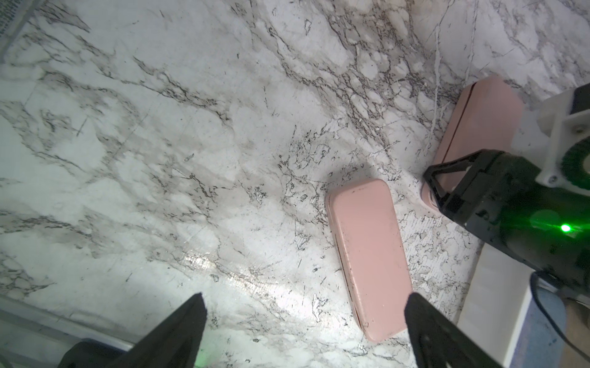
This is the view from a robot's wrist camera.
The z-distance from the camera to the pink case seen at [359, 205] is 8 inches.
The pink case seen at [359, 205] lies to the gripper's right.
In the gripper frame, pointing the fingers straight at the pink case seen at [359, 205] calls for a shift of 2 inches to the right and 1 inch down.
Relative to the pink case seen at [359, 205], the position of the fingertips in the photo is lower.
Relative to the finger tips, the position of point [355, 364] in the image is lower.
